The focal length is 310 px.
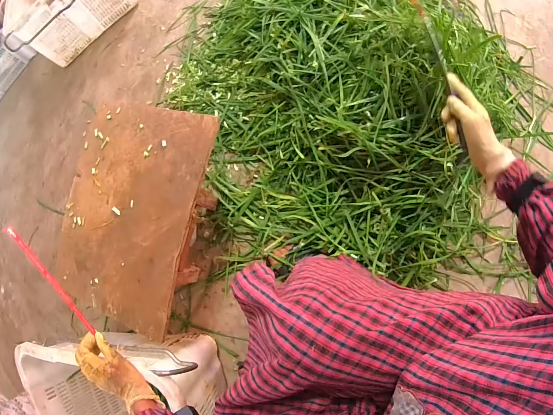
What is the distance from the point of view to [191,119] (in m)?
0.559

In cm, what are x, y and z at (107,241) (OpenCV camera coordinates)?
(-34.2, 7.0, 55.2)

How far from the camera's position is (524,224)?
1.054 feet

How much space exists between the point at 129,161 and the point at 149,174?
0.197 feet

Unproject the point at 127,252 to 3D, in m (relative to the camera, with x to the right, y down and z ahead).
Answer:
(-0.291, 0.087, 0.548)

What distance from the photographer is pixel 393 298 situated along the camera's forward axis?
324mm

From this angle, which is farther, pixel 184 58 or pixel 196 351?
pixel 184 58

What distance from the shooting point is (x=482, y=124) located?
366mm

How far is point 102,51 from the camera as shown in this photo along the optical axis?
1.032 meters

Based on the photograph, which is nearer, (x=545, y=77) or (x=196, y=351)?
(x=196, y=351)

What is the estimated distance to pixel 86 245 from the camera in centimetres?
56.7

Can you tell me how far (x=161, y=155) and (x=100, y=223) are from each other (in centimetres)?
19.1

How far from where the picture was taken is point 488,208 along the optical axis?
2.345ft

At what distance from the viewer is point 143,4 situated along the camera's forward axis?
0.980 metres

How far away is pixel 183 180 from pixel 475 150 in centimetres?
48.9

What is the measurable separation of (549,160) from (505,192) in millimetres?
683

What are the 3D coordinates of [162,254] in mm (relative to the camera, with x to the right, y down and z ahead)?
(-211, 86, 535)

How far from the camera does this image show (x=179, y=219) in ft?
1.758

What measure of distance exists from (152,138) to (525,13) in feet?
4.915

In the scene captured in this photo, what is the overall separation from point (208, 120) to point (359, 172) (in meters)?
0.344
